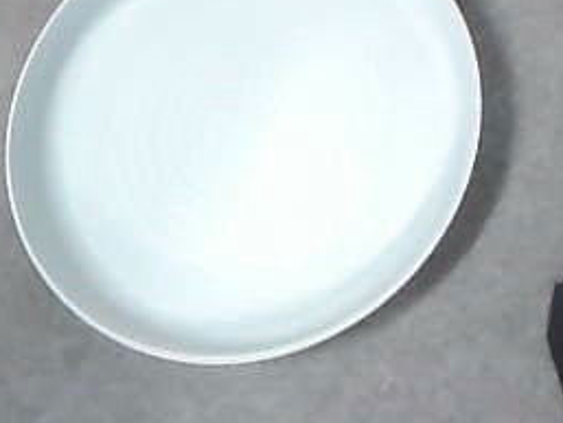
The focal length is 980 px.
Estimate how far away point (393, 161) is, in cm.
35.8
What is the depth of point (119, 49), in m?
0.414
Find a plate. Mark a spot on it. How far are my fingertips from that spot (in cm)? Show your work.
Where the fingertips would meet: at (194, 313), depth ≈ 12.3 cm
Plate: at (244, 121), depth ≈ 38.4 cm
Ahead = object depth - fingertip depth = 38.4 - 12.3 = 26.1 cm
Right of the fingertips ≈ 2.2 cm
Down from the fingertips ≈ -1.2 cm
Distance = sqrt(ahead^2 + right^2 + down^2) = sqrt(26.1^2 + 2.2^2 + (-1.2)^2) = 26.2 cm
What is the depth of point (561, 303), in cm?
11.9
